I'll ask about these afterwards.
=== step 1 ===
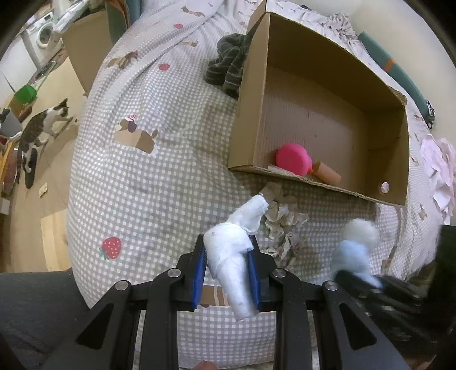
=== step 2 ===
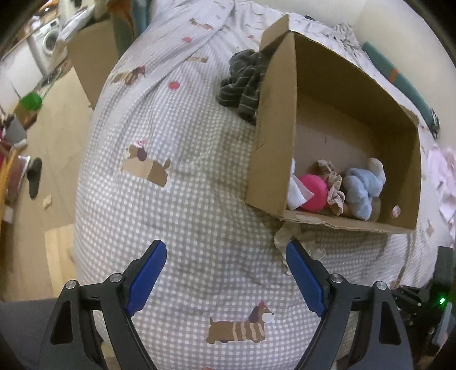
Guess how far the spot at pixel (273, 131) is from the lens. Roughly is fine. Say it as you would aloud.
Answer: Fifteen centimetres
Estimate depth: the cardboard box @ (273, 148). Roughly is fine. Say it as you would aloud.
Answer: Fourteen centimetres
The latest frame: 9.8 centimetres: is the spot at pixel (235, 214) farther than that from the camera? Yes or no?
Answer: Yes
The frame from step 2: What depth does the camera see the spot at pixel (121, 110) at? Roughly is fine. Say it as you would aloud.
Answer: Twenty-one centimetres
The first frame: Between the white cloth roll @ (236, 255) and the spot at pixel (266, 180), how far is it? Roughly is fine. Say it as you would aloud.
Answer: Twelve centimetres
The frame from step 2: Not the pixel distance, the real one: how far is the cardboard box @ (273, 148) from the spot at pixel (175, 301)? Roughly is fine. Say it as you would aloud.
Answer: Seventeen centimetres
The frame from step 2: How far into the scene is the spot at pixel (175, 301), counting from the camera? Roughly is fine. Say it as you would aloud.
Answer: Fifteen centimetres
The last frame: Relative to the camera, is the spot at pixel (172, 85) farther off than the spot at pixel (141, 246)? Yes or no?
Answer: Yes
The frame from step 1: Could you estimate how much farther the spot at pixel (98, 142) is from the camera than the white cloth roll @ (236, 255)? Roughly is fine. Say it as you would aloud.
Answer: Ten centimetres
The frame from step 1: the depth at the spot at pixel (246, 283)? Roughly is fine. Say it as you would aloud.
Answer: Eight centimetres
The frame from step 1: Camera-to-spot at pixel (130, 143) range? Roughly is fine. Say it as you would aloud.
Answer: Nineteen centimetres
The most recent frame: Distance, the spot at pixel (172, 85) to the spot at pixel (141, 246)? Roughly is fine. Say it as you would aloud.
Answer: Twenty-five centimetres
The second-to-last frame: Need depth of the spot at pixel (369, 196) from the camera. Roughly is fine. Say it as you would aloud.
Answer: Twenty-five centimetres
